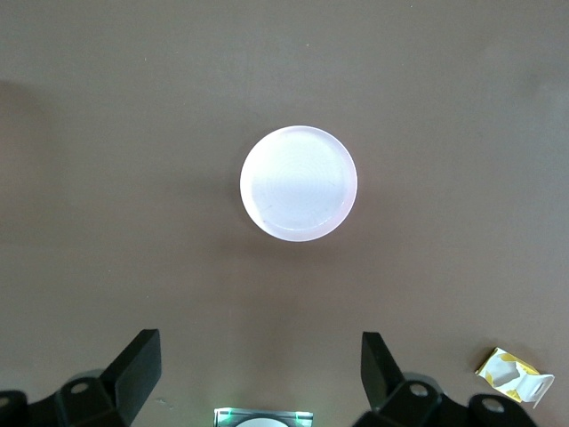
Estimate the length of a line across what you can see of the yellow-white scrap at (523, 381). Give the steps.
Real size ≈ 12.8 cm
Opposite edges: (484, 362), (545, 393)
Apparent size = √((545 - 484)² + (393 - 362)²) = 68 px
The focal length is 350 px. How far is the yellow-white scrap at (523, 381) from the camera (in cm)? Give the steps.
Distance from the camera = focal length × real size / apparent size = 350 × 12.8 / 68 = 65.9 cm
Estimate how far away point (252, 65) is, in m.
0.513
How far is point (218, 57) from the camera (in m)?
0.509
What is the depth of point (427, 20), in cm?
50.3
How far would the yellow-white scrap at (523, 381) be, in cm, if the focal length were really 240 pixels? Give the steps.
Distance from the camera = focal length × real size / apparent size = 240 × 12.8 / 68 = 45.2 cm
